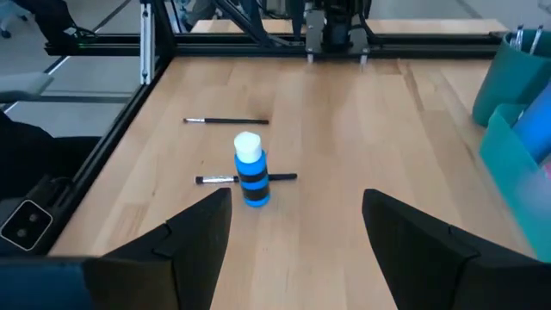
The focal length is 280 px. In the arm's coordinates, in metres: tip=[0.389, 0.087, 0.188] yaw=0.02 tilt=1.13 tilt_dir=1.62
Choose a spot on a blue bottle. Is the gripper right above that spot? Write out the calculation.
Blue bottle: pixel (250, 172)
Going straight down, the gripper lands: below the picture
Gap right in the picture ≈ -0.043 m
Gap up in the picture ≈ 0.128 m
Picture right, in the arm's axes = (cos(yaw), sin(yaw)) = (cos(0.02), sin(0.02)) = (1.000, 0.020)
Picture up, in the arm's axes = (-sin(yaw), cos(yaw)) = (-0.020, 1.000)
Move = gap right × picture right + gap up × picture up = -0.043 × (1.000, 0.020) + 0.128 × (-0.020, 1.000) = (-0.046, 0.127) m
New position = tip + move = (0.389, 0.087) + (-0.046, 0.127) = (0.343, 0.214) m
Length of the move = √((-0.046)² + 0.127²) = 0.135 m
Lined up (within 0.02 m)? 0.135 ≥ 0.02, so no
